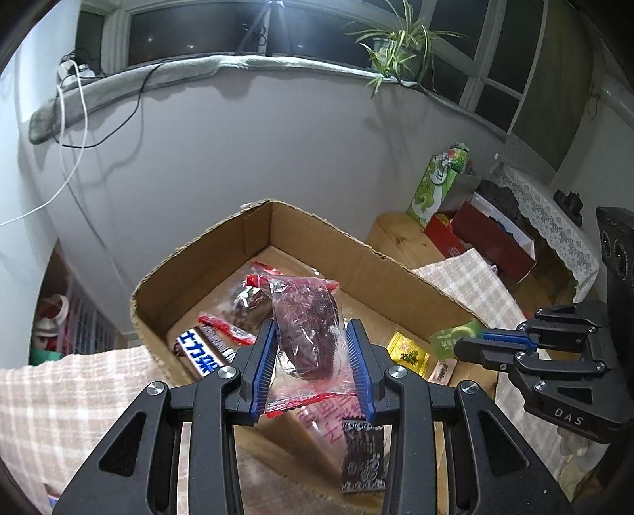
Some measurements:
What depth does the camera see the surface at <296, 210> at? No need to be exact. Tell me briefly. Looks like 22 cm.
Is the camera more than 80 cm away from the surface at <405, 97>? Nope.
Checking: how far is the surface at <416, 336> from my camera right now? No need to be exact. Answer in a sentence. The depth is 21 cm.
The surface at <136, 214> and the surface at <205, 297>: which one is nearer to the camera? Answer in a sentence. The surface at <205, 297> is closest.
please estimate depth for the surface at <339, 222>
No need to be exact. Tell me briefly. About 72 cm.
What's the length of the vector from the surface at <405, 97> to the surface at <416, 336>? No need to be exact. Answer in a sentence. My estimate is 56 cm.
